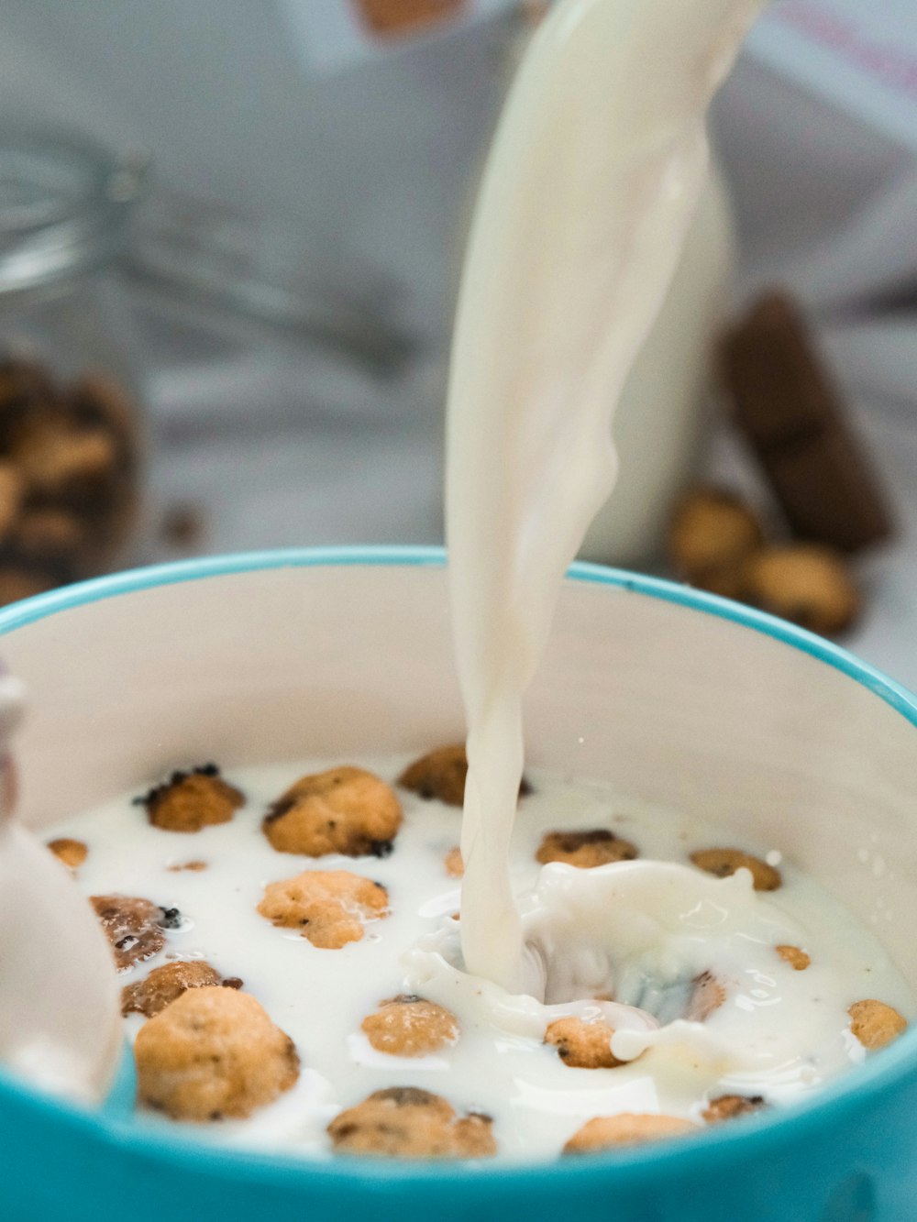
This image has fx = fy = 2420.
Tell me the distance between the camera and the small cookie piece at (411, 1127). 0.295 m
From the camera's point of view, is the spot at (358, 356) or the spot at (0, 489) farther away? the spot at (358, 356)
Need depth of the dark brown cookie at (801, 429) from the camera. 0.522 m
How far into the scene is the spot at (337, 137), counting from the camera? 0.615 m
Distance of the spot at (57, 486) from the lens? 0.489 m
